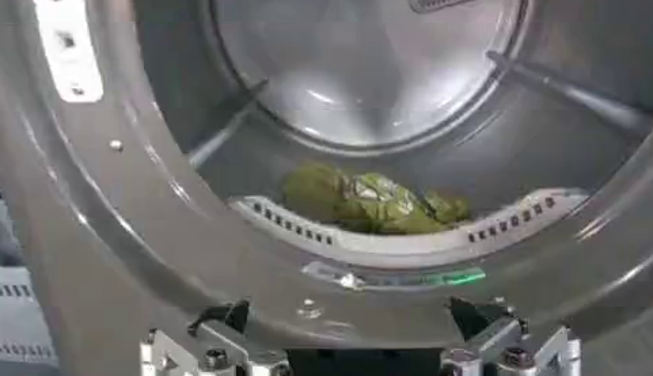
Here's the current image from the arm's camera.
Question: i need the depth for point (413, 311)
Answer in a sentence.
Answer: From the viewpoint of this photo, point (413, 311) is 25 mm away.

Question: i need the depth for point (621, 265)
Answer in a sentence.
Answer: From the viewpoint of this photo, point (621, 265) is 24 mm away.

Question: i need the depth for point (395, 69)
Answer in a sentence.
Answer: From the viewpoint of this photo, point (395, 69) is 60 mm away.

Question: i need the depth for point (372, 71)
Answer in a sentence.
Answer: From the viewpoint of this photo, point (372, 71) is 60 mm away.

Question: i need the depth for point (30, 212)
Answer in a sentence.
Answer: From the viewpoint of this photo, point (30, 212) is 23 mm away.

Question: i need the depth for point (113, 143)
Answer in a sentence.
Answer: From the viewpoint of this photo, point (113, 143) is 22 mm away.

